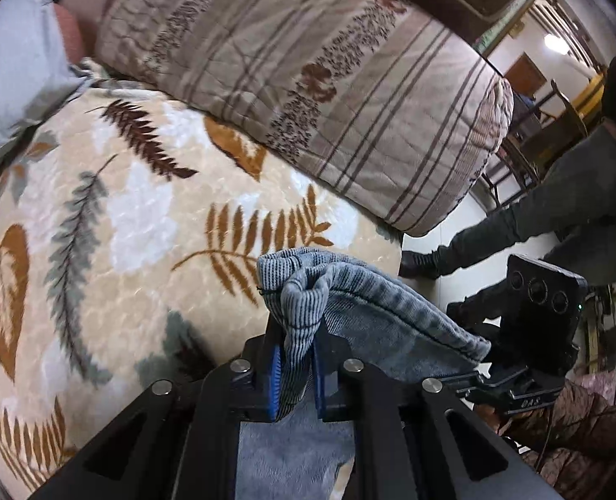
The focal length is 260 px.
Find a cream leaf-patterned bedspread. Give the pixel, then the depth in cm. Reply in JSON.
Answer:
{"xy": [121, 227], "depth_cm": 21.7}

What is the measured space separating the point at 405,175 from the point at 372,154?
5.0 cm

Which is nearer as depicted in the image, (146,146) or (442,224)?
(146,146)

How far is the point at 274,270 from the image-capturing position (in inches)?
4.12

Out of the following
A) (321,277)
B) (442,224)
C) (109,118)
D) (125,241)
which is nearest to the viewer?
(321,277)

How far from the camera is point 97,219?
0.682 ft

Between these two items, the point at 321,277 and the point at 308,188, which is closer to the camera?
the point at 321,277

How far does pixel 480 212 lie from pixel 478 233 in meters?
1.037

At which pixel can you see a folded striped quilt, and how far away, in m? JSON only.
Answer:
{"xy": [350, 102], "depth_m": 0.288}

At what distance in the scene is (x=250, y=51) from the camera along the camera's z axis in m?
0.273

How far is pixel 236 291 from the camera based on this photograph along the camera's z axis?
23.8 cm

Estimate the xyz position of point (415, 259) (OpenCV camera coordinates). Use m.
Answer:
(0.410, 0.034, 0.920)

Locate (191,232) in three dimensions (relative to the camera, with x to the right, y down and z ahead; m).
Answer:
(-0.119, -0.018, 0.245)

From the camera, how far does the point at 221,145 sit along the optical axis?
30.6 centimetres

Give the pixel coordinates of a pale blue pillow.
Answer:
(12,81)

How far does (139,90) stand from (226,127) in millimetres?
176

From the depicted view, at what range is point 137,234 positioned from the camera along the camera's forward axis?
0.222 m

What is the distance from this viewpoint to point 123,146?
0.251 meters

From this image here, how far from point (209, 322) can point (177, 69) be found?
1.206ft

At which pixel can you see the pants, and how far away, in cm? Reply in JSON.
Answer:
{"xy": [392, 323], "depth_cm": 13.7}

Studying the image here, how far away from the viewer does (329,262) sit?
0.120 metres
